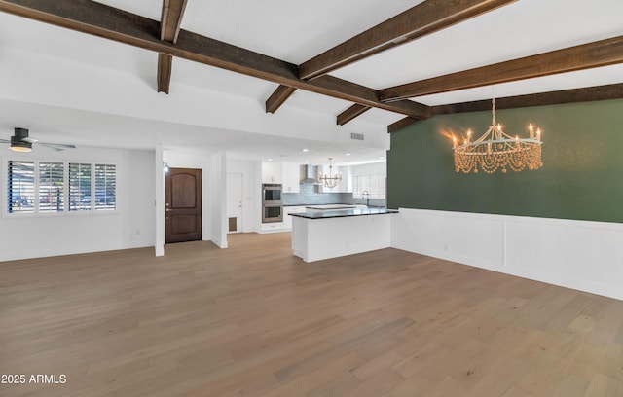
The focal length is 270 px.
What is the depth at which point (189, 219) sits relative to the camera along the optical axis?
7594 mm

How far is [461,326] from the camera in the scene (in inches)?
113

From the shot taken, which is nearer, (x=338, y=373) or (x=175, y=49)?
(x=338, y=373)

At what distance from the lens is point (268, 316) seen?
3.07 m

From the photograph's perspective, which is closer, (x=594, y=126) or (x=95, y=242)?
(x=594, y=126)

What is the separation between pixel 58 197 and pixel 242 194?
4448 millimetres

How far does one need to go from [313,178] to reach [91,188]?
21.4 feet

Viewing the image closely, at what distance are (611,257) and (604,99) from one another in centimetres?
218

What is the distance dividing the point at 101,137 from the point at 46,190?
217 cm

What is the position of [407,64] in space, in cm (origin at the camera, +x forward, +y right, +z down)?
(347, 123, -172)

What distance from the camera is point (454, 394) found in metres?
1.91

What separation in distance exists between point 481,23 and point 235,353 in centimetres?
379

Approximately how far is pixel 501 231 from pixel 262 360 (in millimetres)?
4560

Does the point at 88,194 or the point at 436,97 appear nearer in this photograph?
the point at 436,97

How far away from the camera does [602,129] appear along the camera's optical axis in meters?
3.77

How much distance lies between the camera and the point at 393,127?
20.8ft

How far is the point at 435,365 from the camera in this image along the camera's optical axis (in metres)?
2.23

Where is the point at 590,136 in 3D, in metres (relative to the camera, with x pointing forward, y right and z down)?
(3.86, 3.99, -0.88)

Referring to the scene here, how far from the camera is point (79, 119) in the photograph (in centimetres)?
369

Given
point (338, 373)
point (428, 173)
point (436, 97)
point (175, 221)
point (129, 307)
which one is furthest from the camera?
point (175, 221)

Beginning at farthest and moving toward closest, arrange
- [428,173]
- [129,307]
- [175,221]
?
[175,221]
[428,173]
[129,307]

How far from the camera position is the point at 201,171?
7.76 meters

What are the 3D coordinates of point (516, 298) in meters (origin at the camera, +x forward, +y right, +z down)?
(3.62, 2.75, 1.34)
